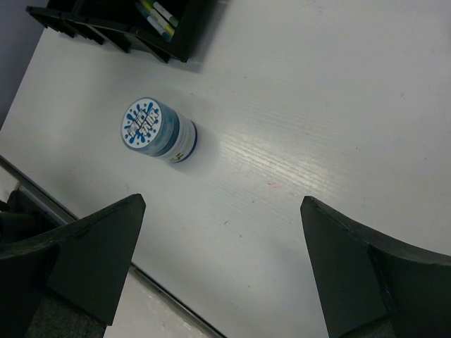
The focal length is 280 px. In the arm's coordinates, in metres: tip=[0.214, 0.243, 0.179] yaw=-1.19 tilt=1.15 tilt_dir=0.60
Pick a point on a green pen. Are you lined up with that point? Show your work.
Green pen: pixel (168, 14)
Spot straight below the gripper: (295, 217)
Offset right in the image ≈ -0.166 m
Offset up in the image ≈ 0.297 m
Image right, in the arm's axes = (cos(yaw), sin(yaw)) = (cos(-1.19), sin(-1.19)) = (0.372, -0.928)
Image up, in the arm's axes = (-sin(yaw), cos(yaw)) = (0.928, 0.372)
Move = offset right · image right + offset up · image up = -0.166 · (0.372, -0.928) + 0.297 · (0.928, 0.372) = (0.214, 0.265) m
New position = tip + move = (0.214, 0.243) + (0.214, 0.265) = (0.428, 0.508) m
Length of the move = √(0.214² + 0.265²) = 0.341 m
Lined up (within 0.02 m)? 0.341 ≥ 0.02, so no
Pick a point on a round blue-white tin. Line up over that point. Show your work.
Round blue-white tin: pixel (153, 130)
Spot straight below the gripper: (295, 217)
Offset right in the image ≈ -0.130 m
Offset up in the image ≈ 0.092 m
Image right, in the arm's axes = (cos(yaw), sin(yaw)) = (cos(-1.19), sin(-1.19)) = (0.372, -0.928)
Image up, in the arm's axes = (-sin(yaw), cos(yaw)) = (0.928, 0.372)
Move = offset right · image right + offset up · image up = -0.130 · (0.372, -0.928) + 0.092 · (0.928, 0.372) = (0.037, 0.155) m
New position = tip + move = (0.214, 0.243) + (0.037, 0.155) = (0.251, 0.398) m
Length of the move = √(0.037² + 0.155²) = 0.159 m
Lined up before moving (within 0.02 m)? 0.159 ≥ 0.02, so no
